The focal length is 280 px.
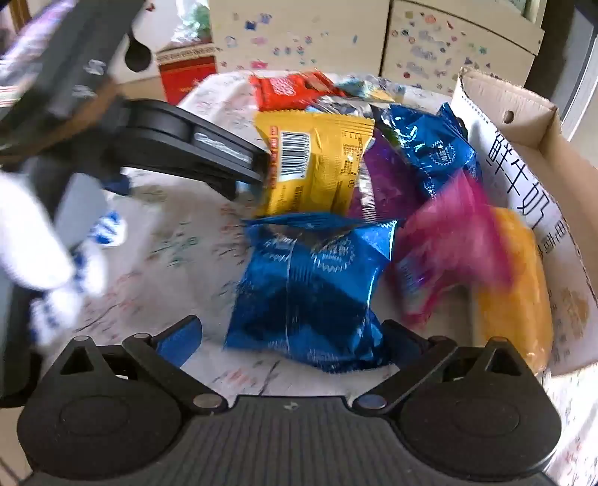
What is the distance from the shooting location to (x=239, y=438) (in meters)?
0.04

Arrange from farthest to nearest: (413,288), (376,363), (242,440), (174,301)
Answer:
(174,301) → (413,288) → (376,363) → (242,440)

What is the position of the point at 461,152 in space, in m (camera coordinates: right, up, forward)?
(0.121, 0.073, 0.160)

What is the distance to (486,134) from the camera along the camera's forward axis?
0.599 feet

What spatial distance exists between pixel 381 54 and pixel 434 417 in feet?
1.46

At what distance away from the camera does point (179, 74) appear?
52.5cm

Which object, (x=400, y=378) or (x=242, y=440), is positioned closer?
(x=242, y=440)

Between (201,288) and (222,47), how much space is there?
392mm

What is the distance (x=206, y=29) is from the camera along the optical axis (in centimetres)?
46.1

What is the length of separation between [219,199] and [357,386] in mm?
163

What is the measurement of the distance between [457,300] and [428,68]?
37.0 cm

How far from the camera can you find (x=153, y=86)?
83.2 centimetres

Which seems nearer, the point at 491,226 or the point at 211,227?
the point at 491,226

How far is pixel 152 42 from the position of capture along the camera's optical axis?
672 mm

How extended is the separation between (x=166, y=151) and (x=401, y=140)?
15.7 centimetres

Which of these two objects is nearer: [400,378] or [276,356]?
[400,378]

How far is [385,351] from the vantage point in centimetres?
11.9

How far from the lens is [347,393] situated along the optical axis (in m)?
0.14

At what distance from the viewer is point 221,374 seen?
141mm

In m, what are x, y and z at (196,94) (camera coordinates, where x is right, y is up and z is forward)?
(-0.136, 0.232, 0.336)

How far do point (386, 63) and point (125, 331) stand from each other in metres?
0.46

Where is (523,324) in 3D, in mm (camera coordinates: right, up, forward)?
(125, -37, 106)

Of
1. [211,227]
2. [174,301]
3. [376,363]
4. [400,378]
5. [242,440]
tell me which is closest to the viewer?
[242,440]
